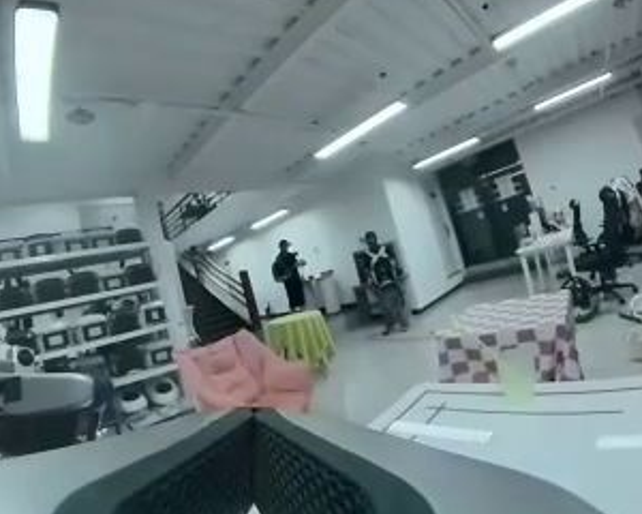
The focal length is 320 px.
What's the camera depth reading for the point at column 518, row 46? Answer: That's 3.05 m.
Depth comparison between the point at column 39, row 296 and the point at column 219, row 245: which is farther? Answer: The point at column 219, row 245 is further.
Camera distance of the point at column 238, row 172? Answer: 4.47 m.
Figure out whether the point at column 506, row 200 or the point at column 364, row 84 is nearer the camera. Answer: That's the point at column 364, row 84.
camera to the point at column 63, row 313 distance pls Answer: Roughly 2.40 m.
